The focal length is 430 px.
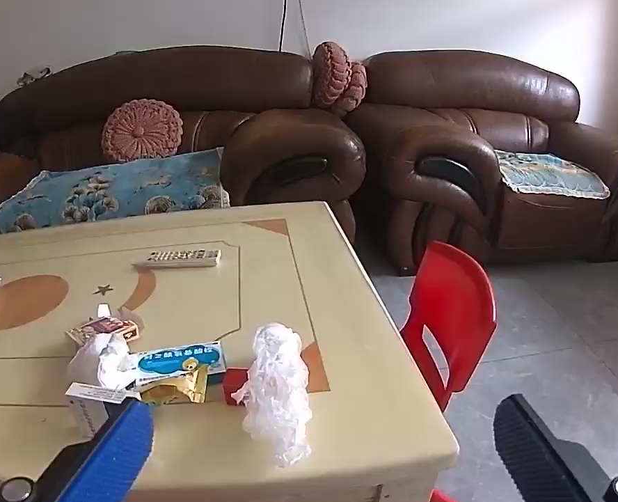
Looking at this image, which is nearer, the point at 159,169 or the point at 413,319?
the point at 413,319

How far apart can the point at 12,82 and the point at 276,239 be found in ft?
7.067

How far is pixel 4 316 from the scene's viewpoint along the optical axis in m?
0.614

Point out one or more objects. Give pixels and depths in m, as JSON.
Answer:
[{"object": "red chair", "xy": [449, 318], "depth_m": 0.732}]

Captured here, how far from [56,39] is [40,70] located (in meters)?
0.194

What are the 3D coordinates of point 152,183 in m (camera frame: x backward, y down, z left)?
(-1.453, -0.247, 0.559)

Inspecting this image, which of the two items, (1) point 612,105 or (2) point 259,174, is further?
(1) point 612,105

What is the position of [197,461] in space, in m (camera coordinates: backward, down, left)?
(-0.382, 0.209, 0.114)

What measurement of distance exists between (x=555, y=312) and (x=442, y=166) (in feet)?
2.323

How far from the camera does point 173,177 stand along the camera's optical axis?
4.857ft

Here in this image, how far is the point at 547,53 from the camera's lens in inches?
85.94

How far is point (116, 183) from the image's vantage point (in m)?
1.463

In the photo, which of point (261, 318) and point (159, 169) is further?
point (159, 169)

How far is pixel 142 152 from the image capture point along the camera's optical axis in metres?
1.705

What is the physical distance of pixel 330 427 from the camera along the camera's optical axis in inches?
16.85

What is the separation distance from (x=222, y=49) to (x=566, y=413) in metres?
2.052

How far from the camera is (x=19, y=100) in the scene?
1745 millimetres

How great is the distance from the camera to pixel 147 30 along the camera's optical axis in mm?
1932
